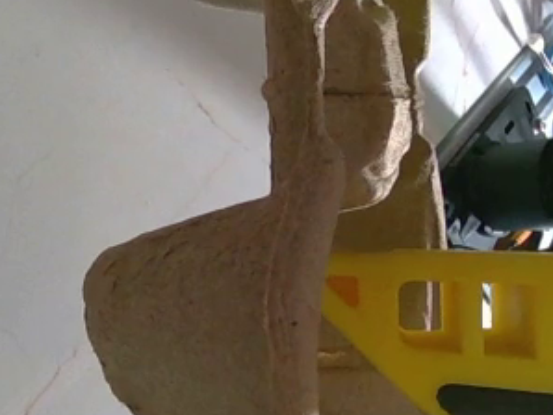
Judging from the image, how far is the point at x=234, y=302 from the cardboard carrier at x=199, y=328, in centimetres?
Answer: 0.8 cm
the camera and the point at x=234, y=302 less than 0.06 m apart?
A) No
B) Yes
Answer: A)
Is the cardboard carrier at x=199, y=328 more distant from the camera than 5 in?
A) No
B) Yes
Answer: A)
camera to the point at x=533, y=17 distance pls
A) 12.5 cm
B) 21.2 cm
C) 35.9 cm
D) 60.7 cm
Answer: D)
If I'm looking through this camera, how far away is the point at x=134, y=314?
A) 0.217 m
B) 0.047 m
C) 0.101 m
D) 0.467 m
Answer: C)
